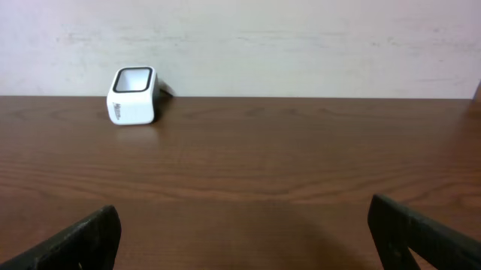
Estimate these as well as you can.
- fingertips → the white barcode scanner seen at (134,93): 44 cm
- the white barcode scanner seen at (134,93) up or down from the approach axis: down
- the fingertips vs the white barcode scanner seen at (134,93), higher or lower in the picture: lower
